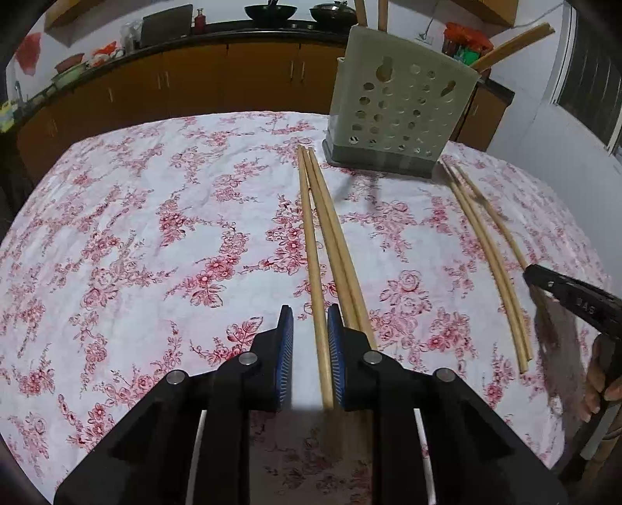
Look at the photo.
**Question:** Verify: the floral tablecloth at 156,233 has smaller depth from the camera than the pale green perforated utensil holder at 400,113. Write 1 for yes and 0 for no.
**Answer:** 1

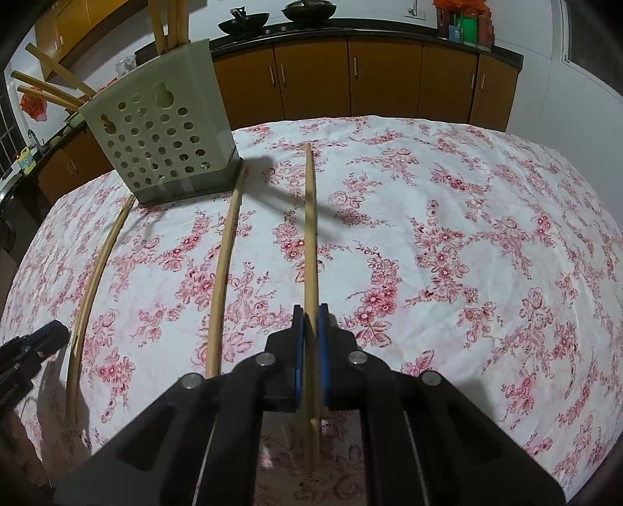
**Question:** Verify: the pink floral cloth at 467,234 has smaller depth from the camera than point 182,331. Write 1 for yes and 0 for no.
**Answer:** 0

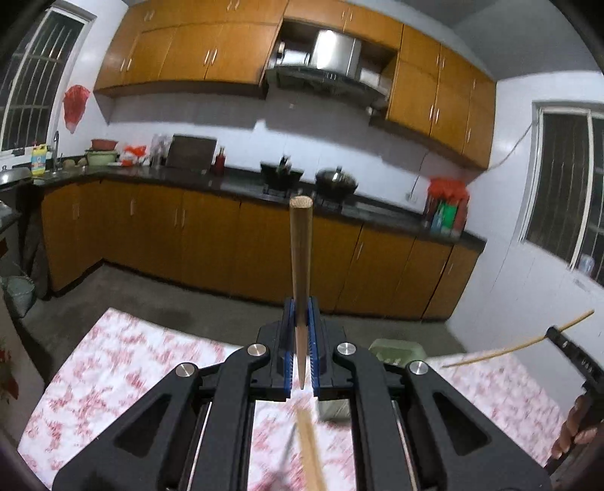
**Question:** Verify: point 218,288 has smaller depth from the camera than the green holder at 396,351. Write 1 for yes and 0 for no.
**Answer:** 0

